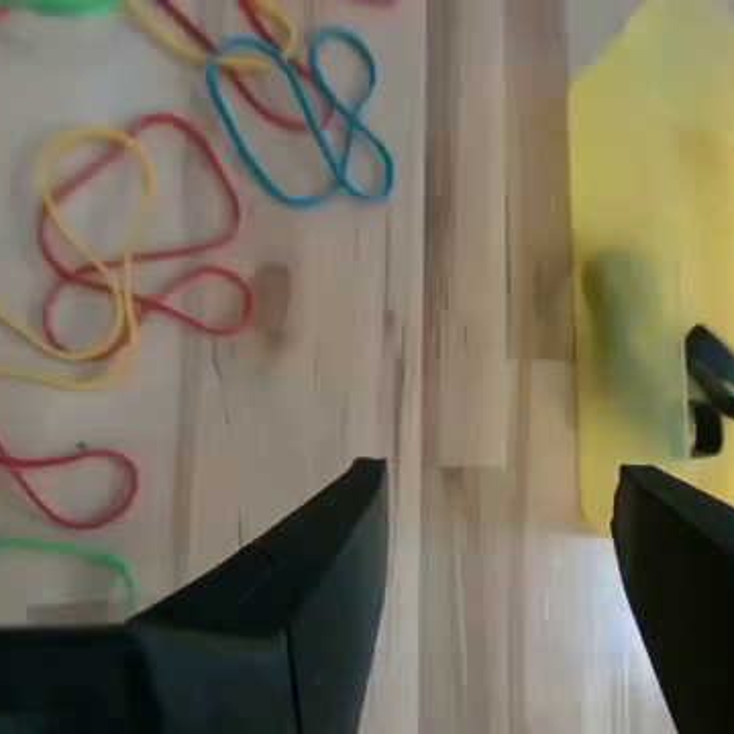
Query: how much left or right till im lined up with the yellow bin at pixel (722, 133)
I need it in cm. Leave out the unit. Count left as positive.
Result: -16.0
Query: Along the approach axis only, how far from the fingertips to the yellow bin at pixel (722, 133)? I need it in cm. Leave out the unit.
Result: 33.6
